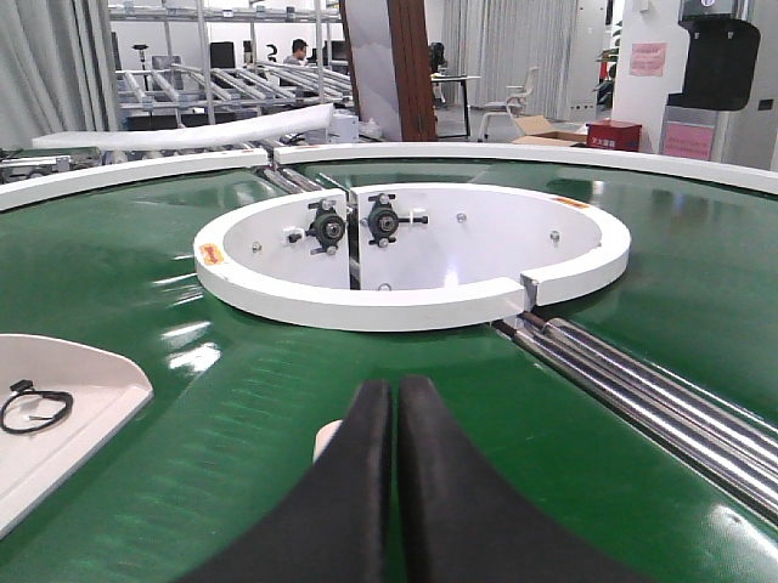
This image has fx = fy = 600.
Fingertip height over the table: 230 millimeters
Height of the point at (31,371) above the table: 21 millimeters
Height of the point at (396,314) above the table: 28 millimeters
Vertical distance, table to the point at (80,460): 0 millimeters
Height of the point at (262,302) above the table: 25 millimeters
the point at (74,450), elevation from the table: 0 millimeters
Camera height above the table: 301 millimeters
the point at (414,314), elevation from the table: 27 millimeters
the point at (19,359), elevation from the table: 33 millimeters
